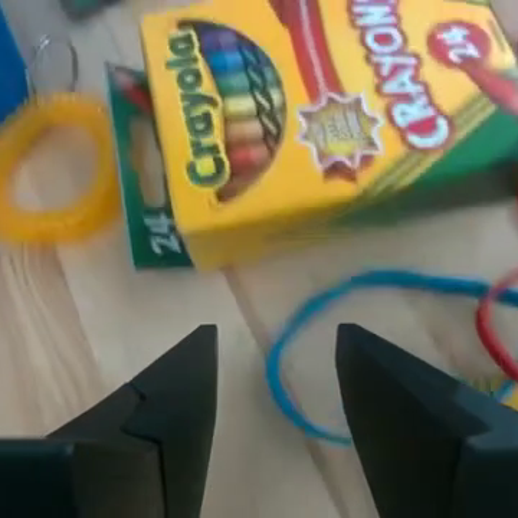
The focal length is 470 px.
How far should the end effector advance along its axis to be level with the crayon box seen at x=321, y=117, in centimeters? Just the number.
3.0
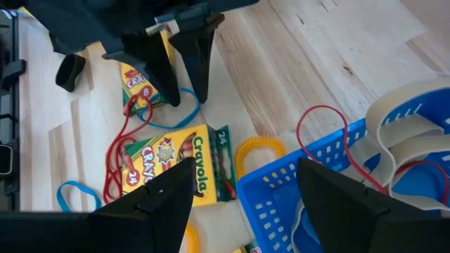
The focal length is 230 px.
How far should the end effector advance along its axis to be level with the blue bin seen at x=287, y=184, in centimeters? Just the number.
7.1
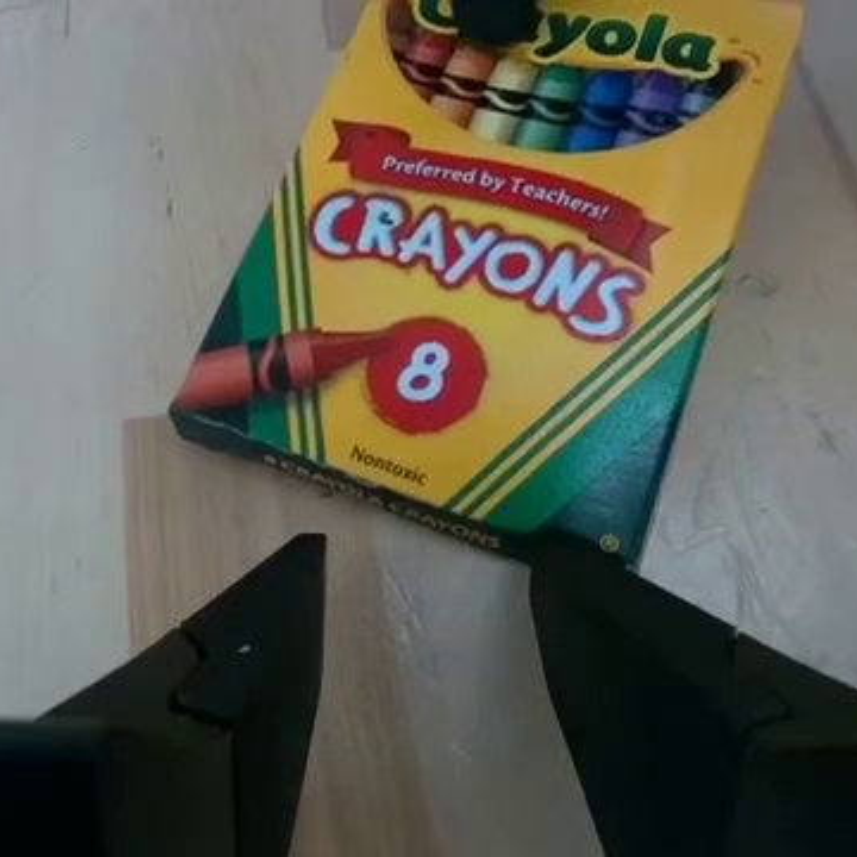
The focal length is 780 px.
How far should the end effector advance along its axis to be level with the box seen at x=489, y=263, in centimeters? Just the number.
2.5
